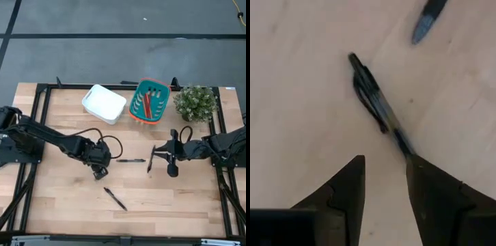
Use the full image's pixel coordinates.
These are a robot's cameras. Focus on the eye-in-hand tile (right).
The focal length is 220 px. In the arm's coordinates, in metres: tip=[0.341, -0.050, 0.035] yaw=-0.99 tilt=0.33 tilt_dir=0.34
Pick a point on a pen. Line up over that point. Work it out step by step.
Pen: at (375, 107)
Where the gripper would land: (371, 152)
Error right in the picture ≈ 0.003 m
Error up in the picture ≈ 0.030 m
Picture right, in the arm's axes = (cos(yaw), sin(yaw)) = (cos(-0.99), sin(-0.99)) = (0.549, -0.836)
Picture up, in the arm's axes = (-sin(yaw), cos(yaw)) = (0.836, 0.549)
Move = error right × picture right + error up × picture up = 0.003 × (0.549, -0.836) + 0.030 × (0.836, 0.549) = (0.027, 0.014) m
Target = tip + move = (0.341, -0.050) + (0.027, 0.014) = (0.368, -0.036) m
Distance to move = √(0.027² + 0.014²) = 0.030 m
Lined up before moving (within 0.02 m)? 0.030 ≥ 0.02, so no
